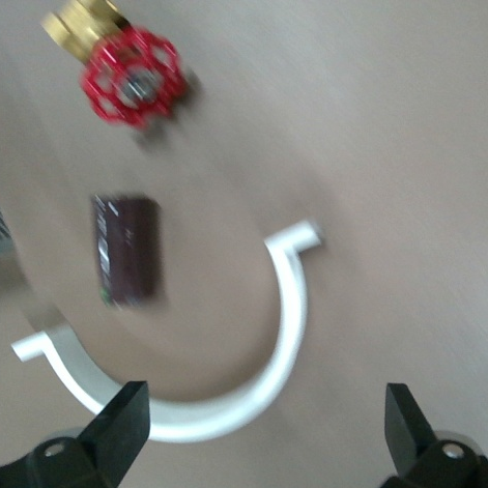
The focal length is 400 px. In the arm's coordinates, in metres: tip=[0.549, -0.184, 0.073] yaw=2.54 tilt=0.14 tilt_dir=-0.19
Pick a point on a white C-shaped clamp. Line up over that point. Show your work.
White C-shaped clamp: at (287, 312)
Going straight down, the gripper lands at: (285, 354)
Error right in the picture ≈ 0.002 m
Error up in the picture ≈ 0.024 m
Picture right, in the arm's axes = (cos(yaw), sin(yaw)) = (cos(2.54), sin(2.54)) = (-0.824, 0.566)
Picture up, in the arm's axes = (-sin(yaw), cos(yaw)) = (-0.566, -0.824)
Move = error right · picture right + error up · picture up = 0.002 · (-0.824, 0.566) + 0.024 · (-0.566, -0.824) = (-0.015, -0.019) m
Target = tip + move = (0.549, -0.184) + (-0.015, -0.019) = (0.534, -0.203) m
Distance to move = √((-0.015)² + (-0.019)²) = 0.024 m
Lined up to begin with (within 0.02 m)? 0.024 ≥ 0.02, so no
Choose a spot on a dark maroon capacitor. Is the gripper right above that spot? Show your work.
Dark maroon capacitor: at (125, 252)
Going straight down, the gripper lands at: (285, 354)
Error right in the picture ≈ -0.089 m
Error up in the picture ≈ 0.055 m
Picture right, in the arm's axes = (cos(yaw), sin(yaw)) = (cos(2.54), sin(2.54)) = (-0.824, 0.566)
Picture up, in the arm's axes = (-sin(yaw), cos(yaw)) = (-0.566, -0.824)
Move = error right · picture right + error up · picture up = -0.089 · (-0.824, 0.566) + 0.055 · (-0.566, -0.824) = (0.042, -0.096) m
Target = tip + move = (0.549, -0.184) + (0.042, -0.096) = (0.591, -0.280) m
Distance to move = √(0.042² + (-0.096)²) = 0.105 m
Lined up (within 0.02 m)? 0.105 ≥ 0.02, so no
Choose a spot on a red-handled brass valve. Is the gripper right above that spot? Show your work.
Red-handled brass valve: at (128, 78)
Going straight down, the gripper lands at: (285, 354)
Error right in the picture ≈ -0.071 m
Error up in the picture ≈ 0.142 m
Picture right, in the arm's axes = (cos(yaw), sin(yaw)) = (cos(2.54), sin(2.54)) = (-0.824, 0.566)
Picture up, in the arm's axes = (-sin(yaw), cos(yaw)) = (-0.566, -0.824)
Move = error right · picture right + error up · picture up = -0.071 · (-0.824, 0.566) + 0.142 · (-0.566, -0.824) = (-0.022, -0.157) m
Target = tip + move = (0.549, -0.184) + (-0.022, -0.157) = (0.527, -0.341) m
Distance to move = √((-0.022)² + (-0.157)²) = 0.159 m
Lined up (within 0.02 m)? 0.159 ≥ 0.02, so no
